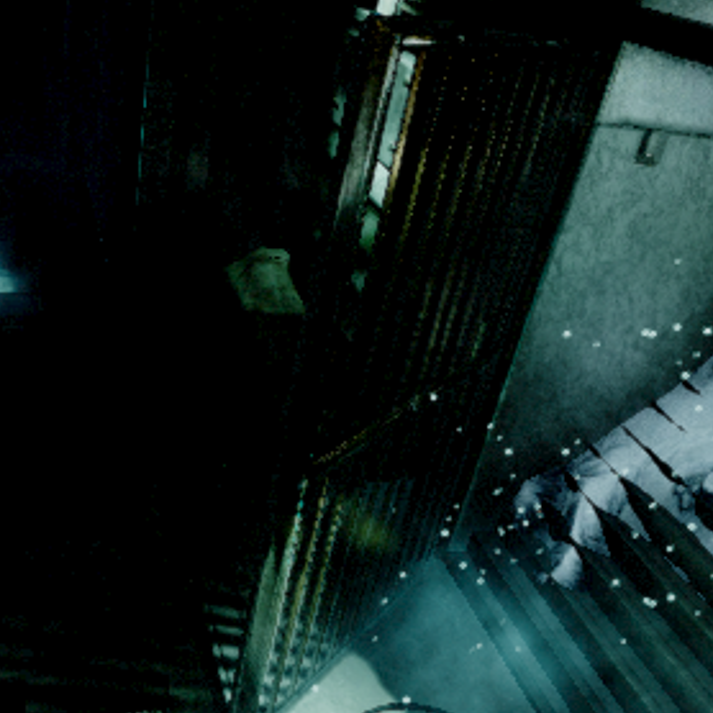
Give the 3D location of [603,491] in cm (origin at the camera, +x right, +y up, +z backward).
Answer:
(136, -76, -466)

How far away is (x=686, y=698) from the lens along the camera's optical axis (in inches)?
150

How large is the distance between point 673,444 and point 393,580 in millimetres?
1715

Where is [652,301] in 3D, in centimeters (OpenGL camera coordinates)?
(155, 28, -447)

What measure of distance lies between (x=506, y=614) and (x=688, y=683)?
103cm

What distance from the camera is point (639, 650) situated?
13.4ft

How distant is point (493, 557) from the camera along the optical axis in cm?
475

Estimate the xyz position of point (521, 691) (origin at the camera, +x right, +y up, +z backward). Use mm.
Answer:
(826, -1699, -4185)

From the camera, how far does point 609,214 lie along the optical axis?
13.4 feet

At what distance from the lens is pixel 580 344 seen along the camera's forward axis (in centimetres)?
445

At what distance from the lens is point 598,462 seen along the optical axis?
480 cm

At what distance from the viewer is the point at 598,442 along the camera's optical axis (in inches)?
192

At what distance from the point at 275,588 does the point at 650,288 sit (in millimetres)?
2590

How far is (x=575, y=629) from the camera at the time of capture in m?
4.29

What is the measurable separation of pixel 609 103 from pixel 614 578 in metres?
2.36

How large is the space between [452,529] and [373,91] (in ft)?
10.5

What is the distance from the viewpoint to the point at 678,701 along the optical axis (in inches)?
152
